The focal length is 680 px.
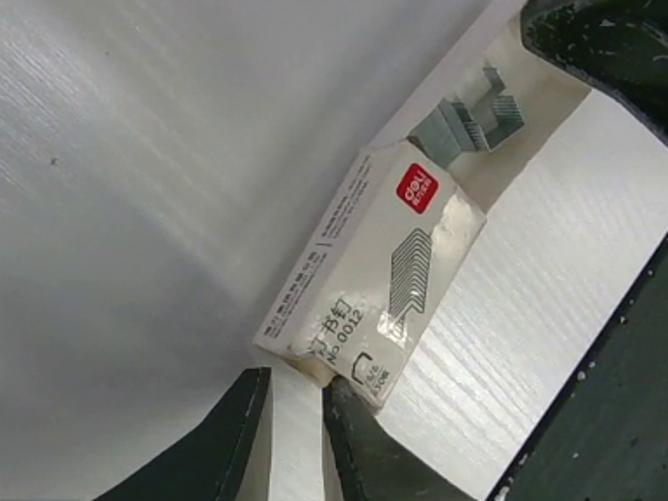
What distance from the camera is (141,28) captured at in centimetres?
12.7

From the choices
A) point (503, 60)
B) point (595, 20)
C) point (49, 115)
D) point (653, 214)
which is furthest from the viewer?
point (653, 214)

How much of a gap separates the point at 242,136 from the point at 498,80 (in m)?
0.063

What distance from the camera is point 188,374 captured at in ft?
0.469

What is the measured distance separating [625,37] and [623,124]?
0.246 ft

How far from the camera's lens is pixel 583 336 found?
217mm

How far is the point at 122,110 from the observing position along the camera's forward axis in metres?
0.128

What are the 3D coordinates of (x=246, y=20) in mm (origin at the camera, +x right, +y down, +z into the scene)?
(-18, -46, 139)

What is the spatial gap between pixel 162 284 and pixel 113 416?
29mm

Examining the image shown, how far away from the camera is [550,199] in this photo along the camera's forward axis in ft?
0.649

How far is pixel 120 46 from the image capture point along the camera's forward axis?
126mm

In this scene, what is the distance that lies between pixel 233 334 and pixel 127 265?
0.095 feet

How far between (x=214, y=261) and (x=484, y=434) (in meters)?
0.103

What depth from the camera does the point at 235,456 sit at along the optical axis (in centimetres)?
9.4

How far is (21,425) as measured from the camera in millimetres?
125

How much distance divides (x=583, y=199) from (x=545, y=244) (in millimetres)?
20

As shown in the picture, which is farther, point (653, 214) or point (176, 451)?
point (653, 214)

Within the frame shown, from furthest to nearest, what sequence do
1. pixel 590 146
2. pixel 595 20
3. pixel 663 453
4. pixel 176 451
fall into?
pixel 663 453
pixel 590 146
pixel 595 20
pixel 176 451

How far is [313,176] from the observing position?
153mm

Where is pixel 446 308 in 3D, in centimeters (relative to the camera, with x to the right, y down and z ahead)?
(2.9, 1.6, 18.2)

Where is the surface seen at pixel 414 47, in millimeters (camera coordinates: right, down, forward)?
(18, -47, 163)

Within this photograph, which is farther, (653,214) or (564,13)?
(653,214)

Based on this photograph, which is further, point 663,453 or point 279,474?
point 663,453
